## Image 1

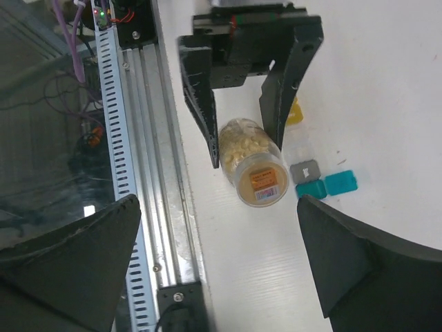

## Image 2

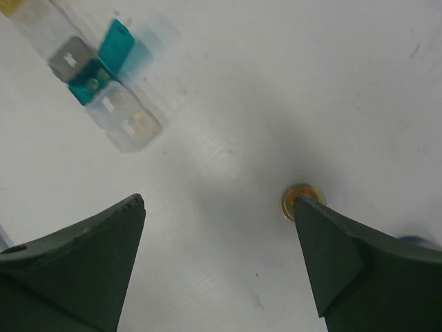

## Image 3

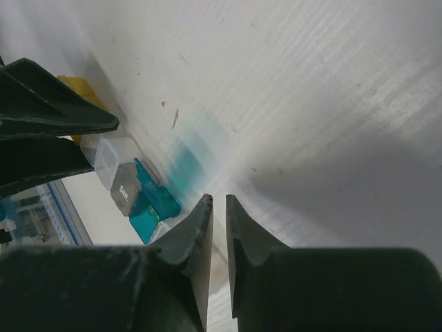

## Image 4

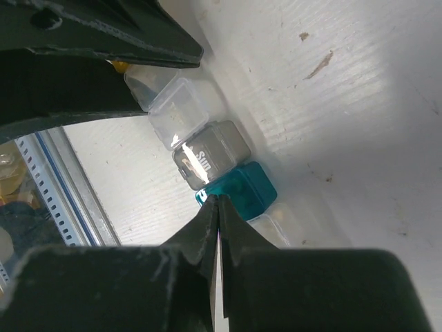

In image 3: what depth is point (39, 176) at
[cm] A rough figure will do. About 22cm from the camera.
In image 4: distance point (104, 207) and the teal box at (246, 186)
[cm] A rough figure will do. Best guess: 18cm.
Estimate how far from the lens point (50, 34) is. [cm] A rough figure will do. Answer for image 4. Depth: 9cm.
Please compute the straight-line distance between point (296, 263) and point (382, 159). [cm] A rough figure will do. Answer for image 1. I get 20cm.
